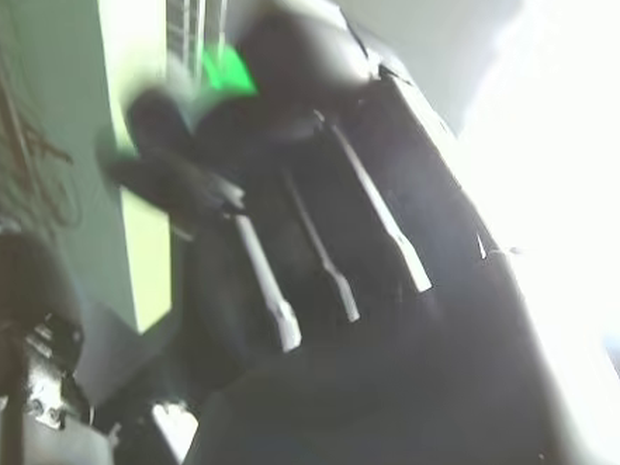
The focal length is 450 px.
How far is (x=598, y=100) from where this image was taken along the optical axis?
37.7 centimetres

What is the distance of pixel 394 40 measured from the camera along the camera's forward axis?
1.292 ft

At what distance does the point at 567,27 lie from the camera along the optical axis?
1.147 ft

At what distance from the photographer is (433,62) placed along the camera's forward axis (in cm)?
39.6

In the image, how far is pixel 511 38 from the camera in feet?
1.20

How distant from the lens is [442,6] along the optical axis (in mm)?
366
